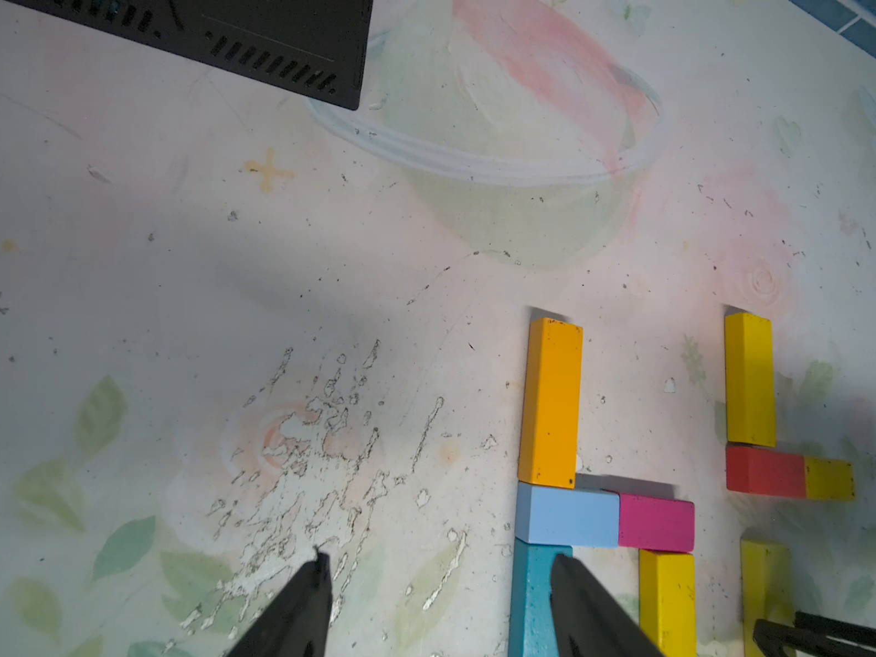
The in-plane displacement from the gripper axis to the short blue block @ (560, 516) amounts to 65 mm right and 83 mm down.
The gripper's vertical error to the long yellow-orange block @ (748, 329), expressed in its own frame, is 25 mm down.
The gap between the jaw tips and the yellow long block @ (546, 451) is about 125 mm.
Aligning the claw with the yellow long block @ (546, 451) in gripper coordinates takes 57 mm right and 55 mm down.
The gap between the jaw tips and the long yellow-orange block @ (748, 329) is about 293 mm.
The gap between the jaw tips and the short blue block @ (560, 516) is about 133 mm.
